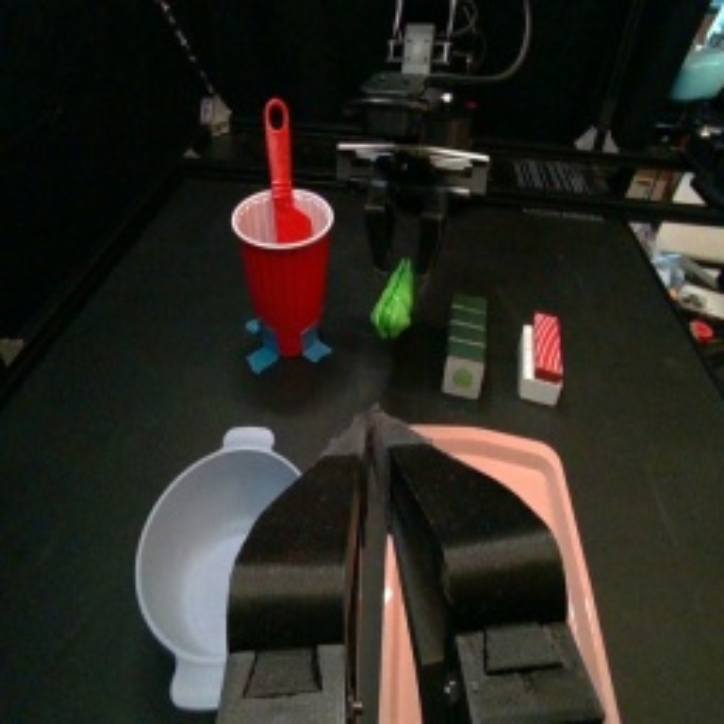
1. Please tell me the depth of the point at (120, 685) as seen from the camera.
314 millimetres
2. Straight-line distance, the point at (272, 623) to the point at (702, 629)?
417 millimetres
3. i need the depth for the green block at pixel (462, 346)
477 millimetres
